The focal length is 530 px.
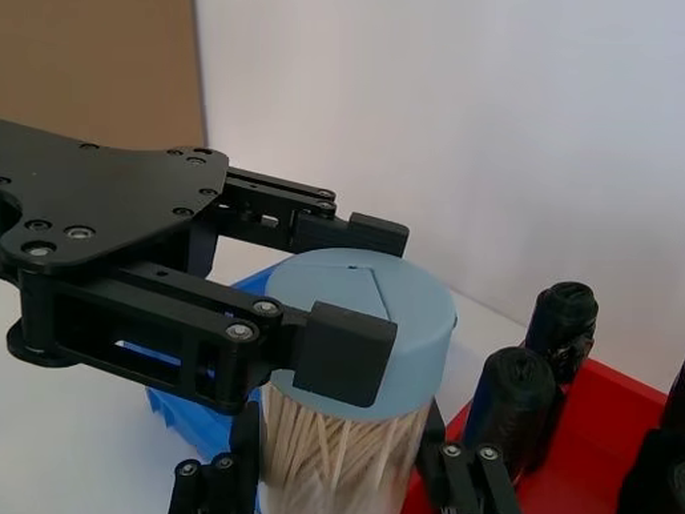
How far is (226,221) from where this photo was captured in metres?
0.164

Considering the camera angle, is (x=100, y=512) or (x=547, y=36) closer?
(x=100, y=512)

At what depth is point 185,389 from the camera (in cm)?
10.5

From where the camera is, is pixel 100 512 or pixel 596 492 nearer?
pixel 100 512

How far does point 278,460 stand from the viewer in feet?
0.444

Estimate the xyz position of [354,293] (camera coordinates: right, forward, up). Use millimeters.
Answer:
(3, 127, -9)

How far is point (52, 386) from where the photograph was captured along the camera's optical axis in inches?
18.18

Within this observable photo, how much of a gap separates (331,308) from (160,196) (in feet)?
0.192

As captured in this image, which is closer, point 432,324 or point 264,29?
point 432,324

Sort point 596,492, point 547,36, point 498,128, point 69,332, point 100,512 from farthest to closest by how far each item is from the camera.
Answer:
point 498,128
point 547,36
point 596,492
point 100,512
point 69,332

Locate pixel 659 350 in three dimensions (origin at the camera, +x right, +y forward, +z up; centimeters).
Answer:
(29.1, 49.1, -8.6)

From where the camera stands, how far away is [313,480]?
13.1cm

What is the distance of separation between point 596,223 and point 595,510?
241 mm

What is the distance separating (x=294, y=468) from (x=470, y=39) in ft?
1.527

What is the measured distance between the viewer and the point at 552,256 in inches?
20.77

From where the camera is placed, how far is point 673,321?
472 millimetres

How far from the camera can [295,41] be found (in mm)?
644

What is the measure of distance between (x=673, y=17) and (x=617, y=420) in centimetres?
30.6

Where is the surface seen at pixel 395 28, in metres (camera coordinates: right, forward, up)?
(0.055, 0.544, 0.238)

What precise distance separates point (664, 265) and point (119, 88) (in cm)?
67.5

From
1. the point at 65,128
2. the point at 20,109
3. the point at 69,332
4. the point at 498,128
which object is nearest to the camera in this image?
the point at 69,332

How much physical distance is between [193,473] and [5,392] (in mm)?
418

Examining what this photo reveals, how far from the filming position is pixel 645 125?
0.427m
